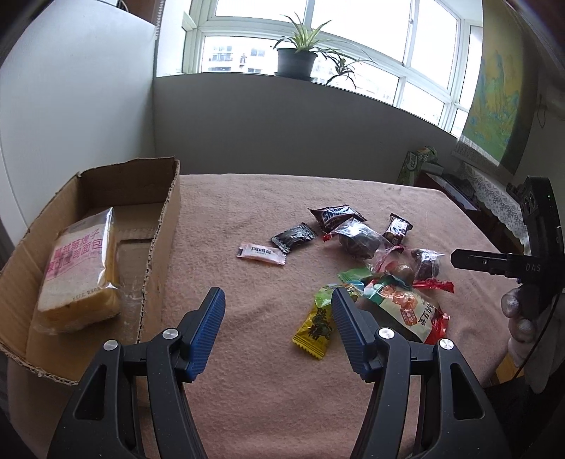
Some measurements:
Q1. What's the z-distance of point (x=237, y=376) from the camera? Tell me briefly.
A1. About 0.125 m from the camera.

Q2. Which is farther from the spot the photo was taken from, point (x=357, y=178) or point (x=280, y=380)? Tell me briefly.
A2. Point (x=357, y=178) is further away.

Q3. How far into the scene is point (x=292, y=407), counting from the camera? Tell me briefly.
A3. 0.111 m or so.

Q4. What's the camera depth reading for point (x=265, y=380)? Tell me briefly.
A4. Somewhere near 0.126 m.

